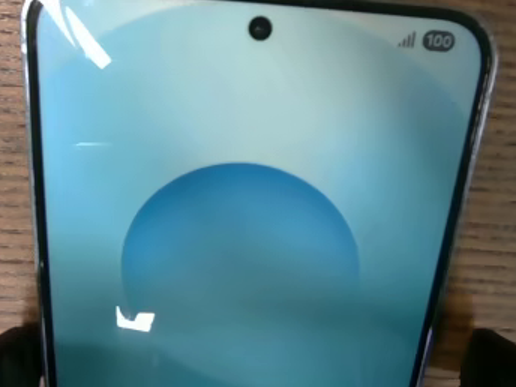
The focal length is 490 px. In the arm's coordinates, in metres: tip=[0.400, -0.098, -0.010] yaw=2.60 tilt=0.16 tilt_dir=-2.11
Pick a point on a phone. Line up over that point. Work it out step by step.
Phone: pixel (254, 117)
Going straight down, the gripper lands at: (252, 353)
Error right in the picture: about -0.001 m
Error up in the picture: about 0.048 m
Picture right, in the arm's axes = (cos(yaw), sin(yaw)) = (cos(2.60), sin(2.60)) = (-0.857, 0.516)
Picture up, in the arm's axes = (-sin(yaw), cos(yaw)) = (-0.516, -0.857)
Move = error right * picture right + error up * picture up = -0.001 * (-0.857, 0.516) + 0.048 * (-0.516, -0.857) = (-0.024, -0.042) m
Target = tip + move = (0.400, -0.098) + (-0.024, -0.042) = (0.376, -0.140) m
Distance to move = sqrt((-0.024)^2 + (-0.042)^2) = 0.048 m
Lined up before the move (within 0.02 m)? 0.048 >= 0.02, so no
